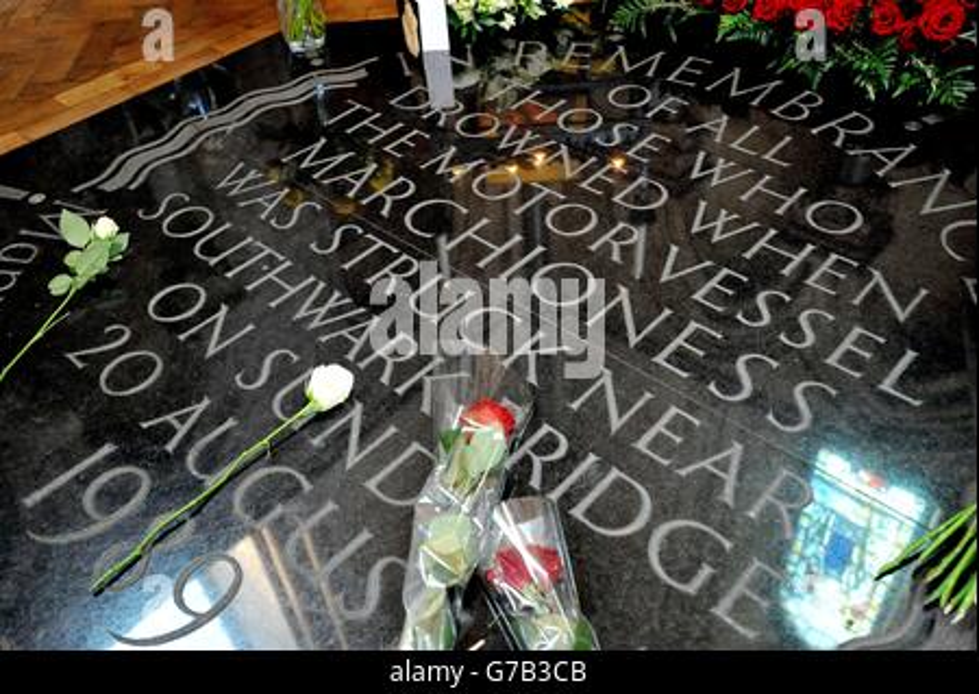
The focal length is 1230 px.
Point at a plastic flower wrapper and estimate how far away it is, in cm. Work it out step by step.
Pixel: (460, 492)
Edge pixels: (420, 649), (492, 357)
Size in pixels = √((492 − 420)² + (649 − 357)²) = 301 px
True size ≈ 27.4 cm
Distance from the camera = focal length × true size / size in pixels = 1230 × 27.4 / 301 = 112.0 cm
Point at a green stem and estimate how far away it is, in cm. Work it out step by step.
Pixel: (196, 499)
Edge pixels: (92, 590), (312, 403)
Size in pixels = √((312 − 92)² + (590 − 403)²) = 289 px
True size ≈ 28.9 cm
Distance from the camera = focal length × true size / size in pixels = 1230 × 28.9 / 289 = 123.0 cm
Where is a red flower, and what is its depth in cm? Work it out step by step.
Pixel: (521, 571)
Edge pixels: (486, 573), (560, 562)
Size in pixels = √((560 − 486)² + (573 − 562)²) = 75 px
True size ≈ 6.5 cm
Distance from the camera = focal length × true size / size in pixels = 1230 × 6.5 / 75 = 106.6 cm
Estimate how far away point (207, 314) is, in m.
1.432
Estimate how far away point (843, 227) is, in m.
1.482
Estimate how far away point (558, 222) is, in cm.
153.4
